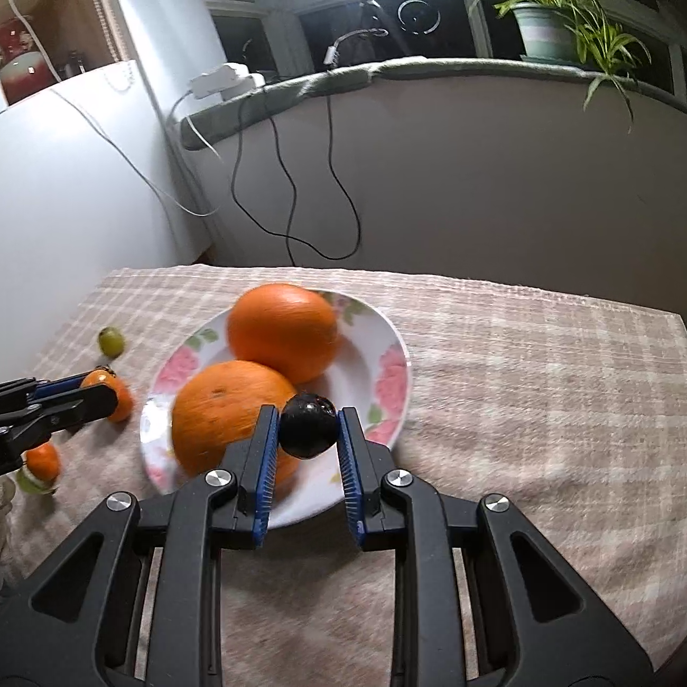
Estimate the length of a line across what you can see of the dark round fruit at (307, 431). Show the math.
True size ≈ 2.6 cm
Edge pixels: (305, 459), (312, 393)
Apparent size = √((312 − 305)² + (459 − 393)²) = 66 px
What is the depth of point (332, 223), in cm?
59.5
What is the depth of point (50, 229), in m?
0.415
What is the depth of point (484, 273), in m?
0.529
